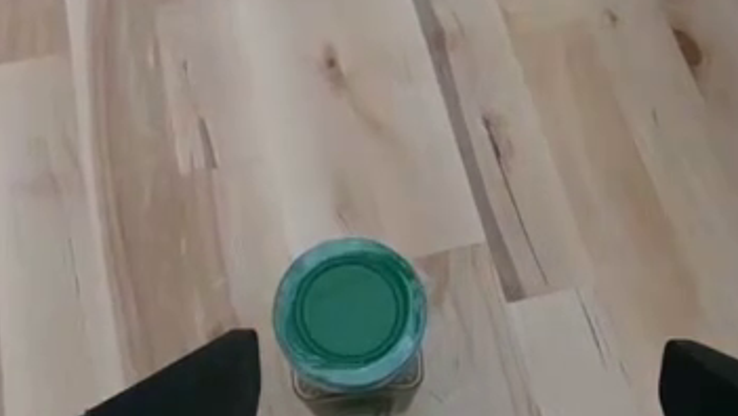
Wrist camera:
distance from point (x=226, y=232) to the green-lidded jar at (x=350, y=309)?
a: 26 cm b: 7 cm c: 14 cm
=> c
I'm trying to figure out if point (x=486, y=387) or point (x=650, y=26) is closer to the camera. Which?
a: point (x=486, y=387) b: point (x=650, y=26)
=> a
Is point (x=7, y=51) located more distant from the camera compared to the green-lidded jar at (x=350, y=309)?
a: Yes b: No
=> a
